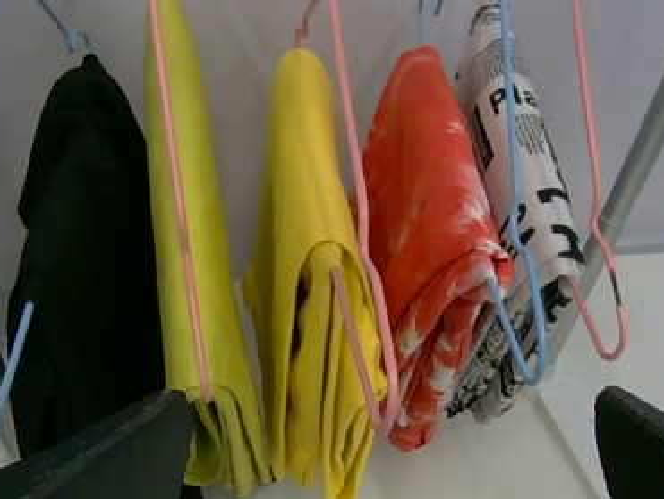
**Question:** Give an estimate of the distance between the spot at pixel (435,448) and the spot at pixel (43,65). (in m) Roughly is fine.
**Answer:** 0.52

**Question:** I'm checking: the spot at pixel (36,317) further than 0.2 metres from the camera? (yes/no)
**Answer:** yes

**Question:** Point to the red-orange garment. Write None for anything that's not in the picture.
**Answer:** (425,228)

